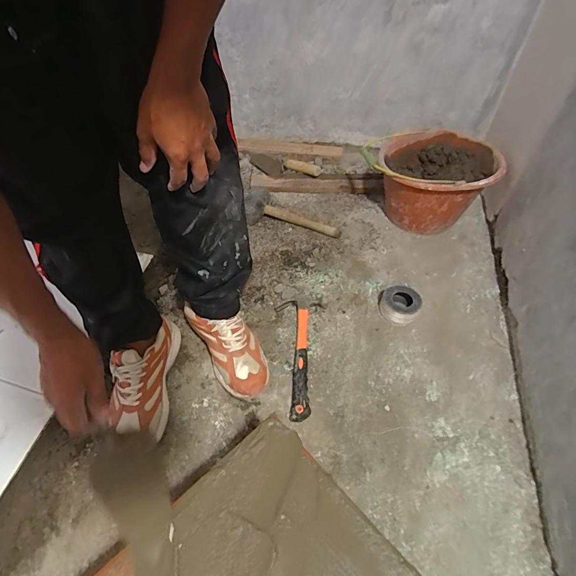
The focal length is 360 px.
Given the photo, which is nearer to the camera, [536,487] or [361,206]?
[536,487]

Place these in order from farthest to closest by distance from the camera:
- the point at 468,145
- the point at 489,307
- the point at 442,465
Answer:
1. the point at 468,145
2. the point at 489,307
3. the point at 442,465

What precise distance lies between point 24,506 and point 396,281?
2.947 feet

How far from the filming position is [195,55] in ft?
1.265

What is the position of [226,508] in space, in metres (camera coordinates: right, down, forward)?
(-0.078, 0.265, 0.455)

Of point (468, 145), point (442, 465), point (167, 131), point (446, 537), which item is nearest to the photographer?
point (167, 131)

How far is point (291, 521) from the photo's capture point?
448 millimetres

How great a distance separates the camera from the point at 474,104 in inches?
44.32

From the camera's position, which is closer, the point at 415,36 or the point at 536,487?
the point at 536,487

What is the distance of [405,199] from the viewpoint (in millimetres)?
959

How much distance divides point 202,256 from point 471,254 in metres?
0.722

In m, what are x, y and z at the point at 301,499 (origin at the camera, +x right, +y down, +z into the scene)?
(0.012, 0.251, 0.462)

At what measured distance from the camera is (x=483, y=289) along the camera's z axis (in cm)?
93.2

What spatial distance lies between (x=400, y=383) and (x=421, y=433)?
96mm

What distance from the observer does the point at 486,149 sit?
98.5cm

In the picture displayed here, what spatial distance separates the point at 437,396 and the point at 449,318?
21.0 centimetres

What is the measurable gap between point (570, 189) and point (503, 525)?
0.580 m

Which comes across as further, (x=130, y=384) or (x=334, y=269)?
(x=334, y=269)

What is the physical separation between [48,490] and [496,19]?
4.849ft

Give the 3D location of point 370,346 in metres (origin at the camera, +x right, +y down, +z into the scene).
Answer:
(0.173, 0.123, 0.835)

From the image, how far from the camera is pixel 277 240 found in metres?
1.023

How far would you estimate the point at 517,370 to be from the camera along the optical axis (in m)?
0.812

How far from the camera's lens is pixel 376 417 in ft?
2.434
